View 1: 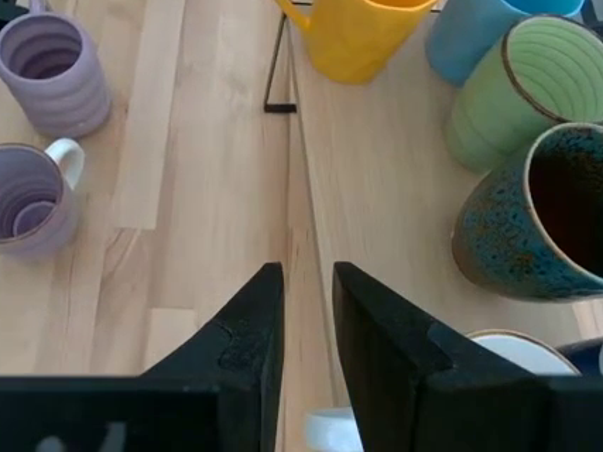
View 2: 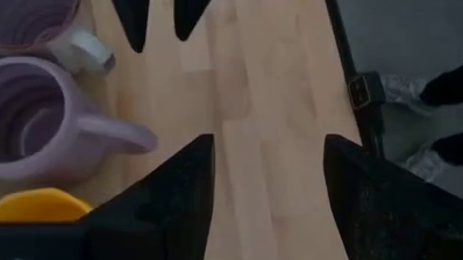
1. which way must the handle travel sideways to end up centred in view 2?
right
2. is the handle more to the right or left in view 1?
left
